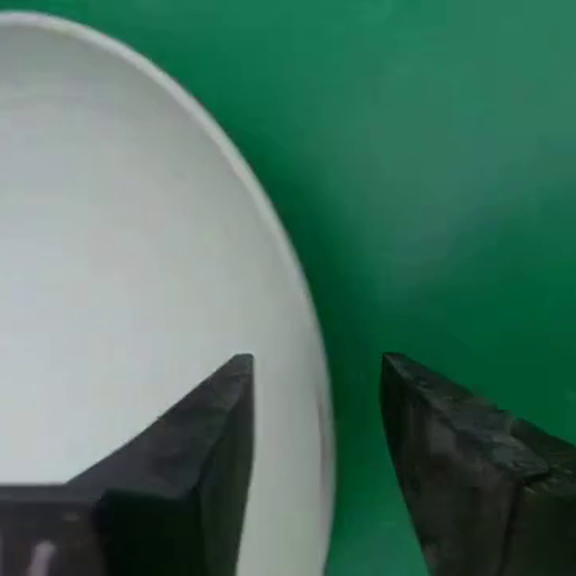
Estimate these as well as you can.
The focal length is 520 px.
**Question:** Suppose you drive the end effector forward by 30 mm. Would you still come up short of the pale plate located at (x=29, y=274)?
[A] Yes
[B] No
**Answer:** [A] Yes

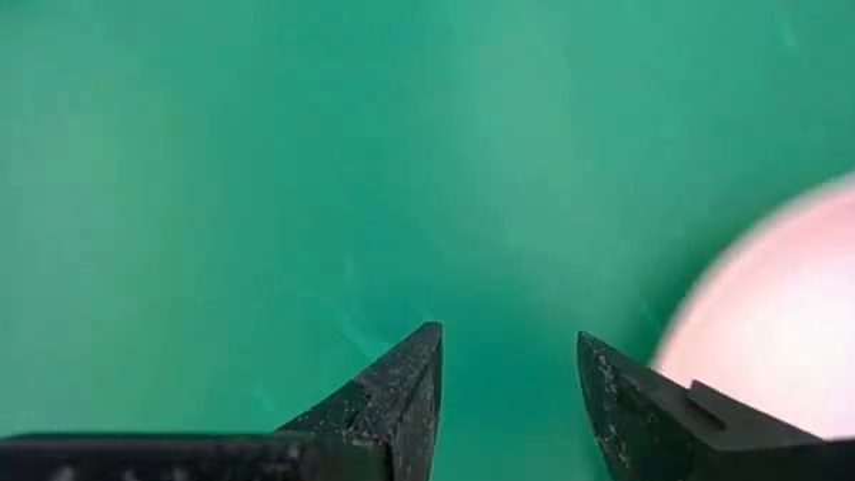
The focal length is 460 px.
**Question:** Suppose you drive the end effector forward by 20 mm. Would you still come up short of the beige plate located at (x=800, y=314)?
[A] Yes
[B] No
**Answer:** [A] Yes

